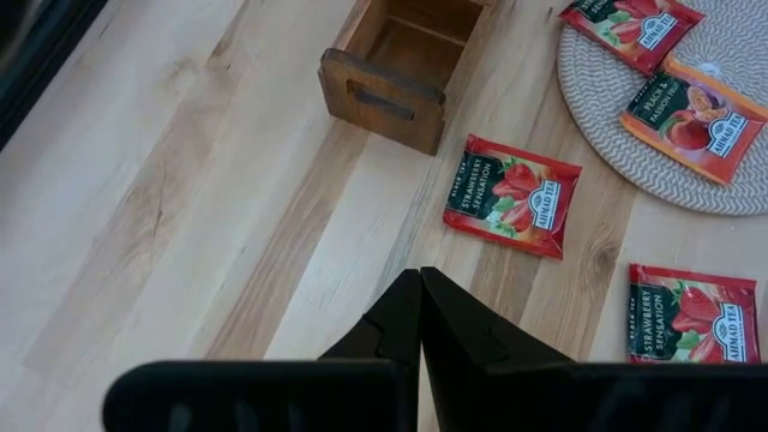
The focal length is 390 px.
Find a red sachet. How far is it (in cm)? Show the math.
Pixel: (511, 196)
Endpoints: (454, 180), (567, 213)
Span in the image = sqrt((567 - 454)^2 + (213 - 180)^2) = 118 px
Real span: about 7.2 cm
Distance from the camera = focal length * real span / span in the image = 390 * 7.2 / 118 = 23.8 cm
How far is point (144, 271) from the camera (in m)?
0.24
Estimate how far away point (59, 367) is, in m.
0.23
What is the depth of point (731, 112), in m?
0.25
